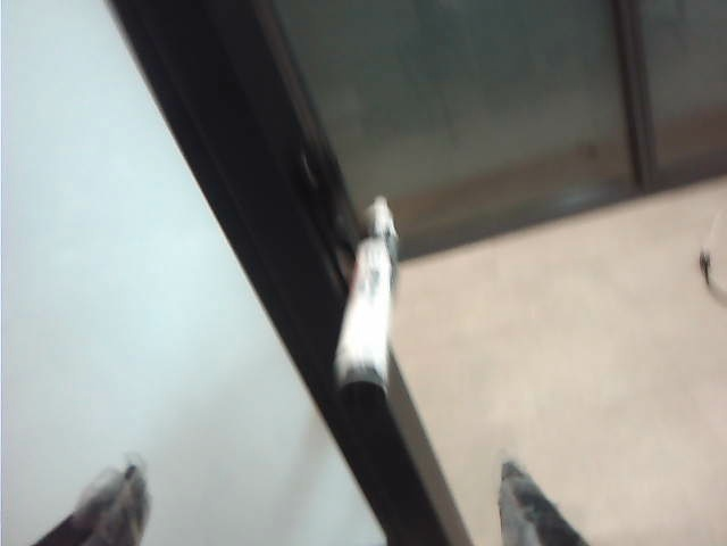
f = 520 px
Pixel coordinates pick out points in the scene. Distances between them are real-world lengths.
1. How far is it from the point at column 524, row 66 over to the point at column 389, row 48?
about 1.5 feet
2. Tell me which of the point at column 389, row 48 and the point at column 693, row 428 is more distant from the lens.
the point at column 389, row 48
3. I'd like to know the distance between the point at column 567, row 309 and the point at column 683, row 346.
about 1.1 feet
4. the point at column 583, row 251 vs the point at column 683, row 346, which is further away
the point at column 583, row 251
5. Could you estimate how far the point at column 567, row 309 is from the camera?
about 5.0 feet
6. Q: distance between the point at column 429, row 132 and the point at column 693, row 428?
about 4.1 feet
7. Give me the range from the camera to the point at column 524, row 66.
about 5.8 feet
8. How much distance separates the camera from the point at column 429, row 132?
about 6.2 feet
